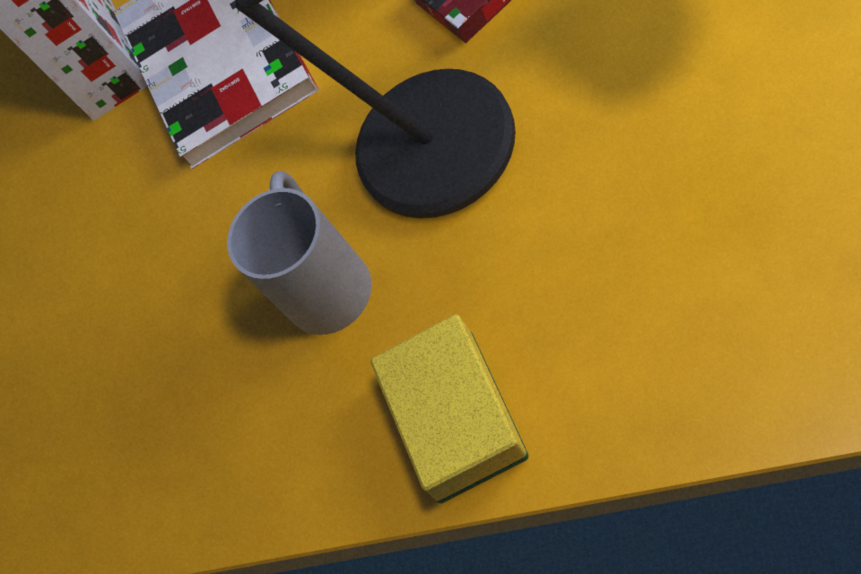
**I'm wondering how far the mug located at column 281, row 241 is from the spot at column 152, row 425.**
Measured point to point, the spot at column 152, row 425 and the mug located at column 281, row 241 are 0.17 m apart.

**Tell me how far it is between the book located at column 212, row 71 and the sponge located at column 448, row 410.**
distance from the book located at column 212, row 71 to the sponge located at column 448, row 410 is roughly 0.40 m

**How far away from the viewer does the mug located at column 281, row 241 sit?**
The mug located at column 281, row 241 lies at roughly 1.09 m from the camera.

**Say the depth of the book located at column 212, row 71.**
The camera's distance to the book located at column 212, row 71 comes out to 1.22 m.

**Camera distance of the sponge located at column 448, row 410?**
From the viewpoint of this photo, the sponge located at column 448, row 410 is 1.00 m away.

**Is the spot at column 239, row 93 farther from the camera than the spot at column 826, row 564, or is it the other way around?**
Seen from the camera, of the spot at column 239, row 93 and the spot at column 826, row 564 the further one is the spot at column 826, row 564.

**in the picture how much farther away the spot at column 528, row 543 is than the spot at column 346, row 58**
The additional distance from the camera to the spot at column 528, row 543, beyond the spot at column 346, row 58, is 0.73 m.

